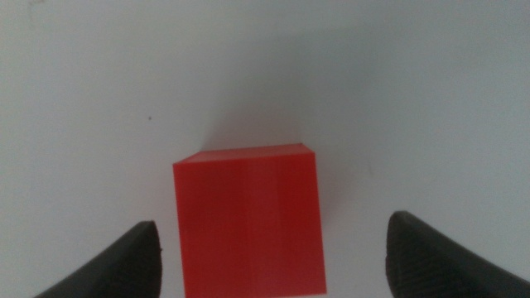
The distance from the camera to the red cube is 5.3 inches.
